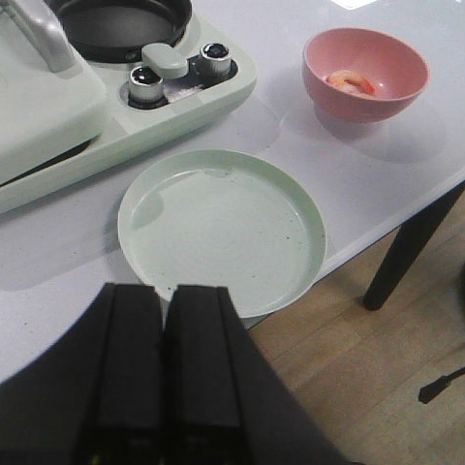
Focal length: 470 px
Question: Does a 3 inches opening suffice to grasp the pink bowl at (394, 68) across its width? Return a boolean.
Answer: false

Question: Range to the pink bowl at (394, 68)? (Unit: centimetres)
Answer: The depth is 55.5 centimetres.

